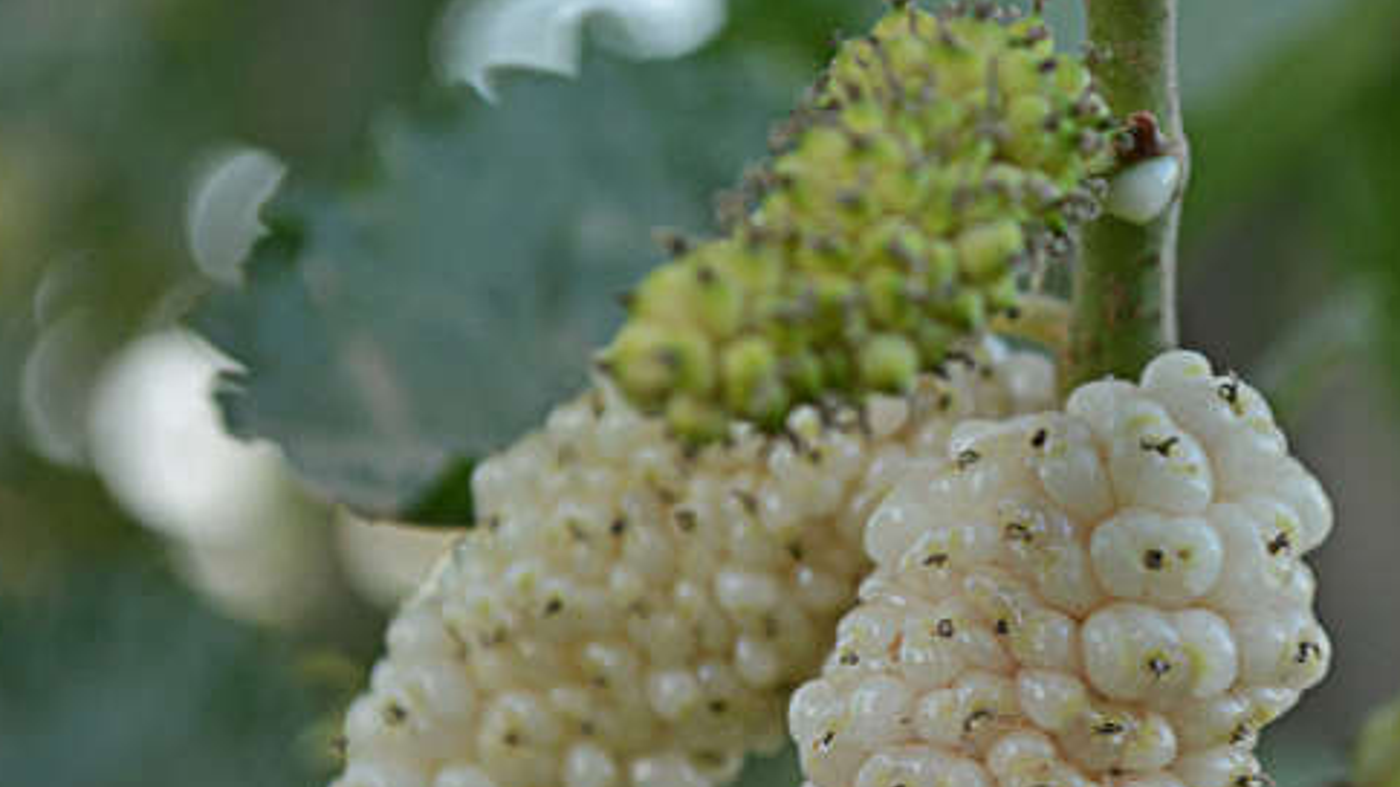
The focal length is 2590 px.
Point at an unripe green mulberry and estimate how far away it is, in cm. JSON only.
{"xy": [872, 224], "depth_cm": 6.4}
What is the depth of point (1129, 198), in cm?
7.3
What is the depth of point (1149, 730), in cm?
7.3
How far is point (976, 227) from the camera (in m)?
0.065
